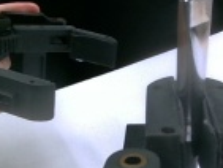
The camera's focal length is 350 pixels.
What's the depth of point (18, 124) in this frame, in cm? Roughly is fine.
Point (18, 124) sits 46 centimetres from the camera.
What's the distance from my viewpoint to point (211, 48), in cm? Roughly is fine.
The estimated depth of point (211, 48) from the camera is 52 centimetres.
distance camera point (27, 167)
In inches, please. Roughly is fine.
The estimated depth of point (27, 167) from the camera is 15 inches.
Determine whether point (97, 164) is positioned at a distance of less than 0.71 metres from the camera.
Yes.
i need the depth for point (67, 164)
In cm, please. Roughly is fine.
Relative to the camera, point (67, 164) sits at a depth of 36 centimetres.
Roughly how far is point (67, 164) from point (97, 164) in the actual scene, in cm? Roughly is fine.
The direct distance between point (67, 164) and point (97, 164) works out to 3 centimetres.
